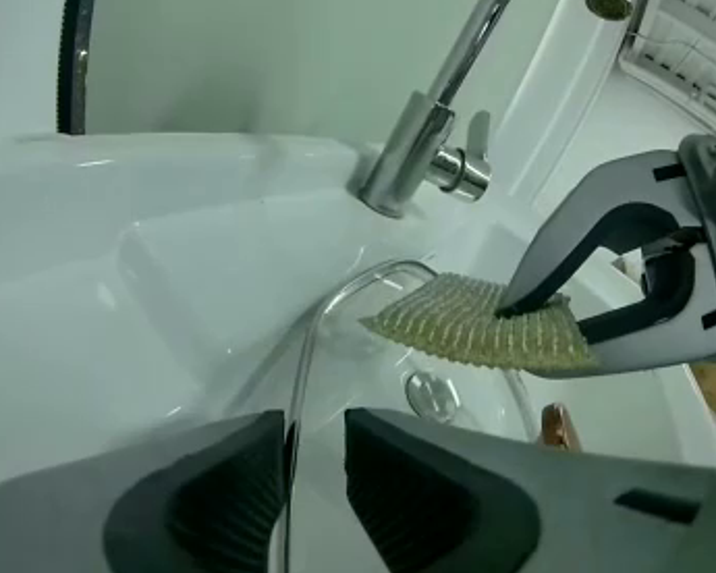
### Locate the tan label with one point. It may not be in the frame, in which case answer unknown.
unknown

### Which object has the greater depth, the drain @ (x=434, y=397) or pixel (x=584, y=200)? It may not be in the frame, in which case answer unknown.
The drain @ (x=434, y=397) is further.

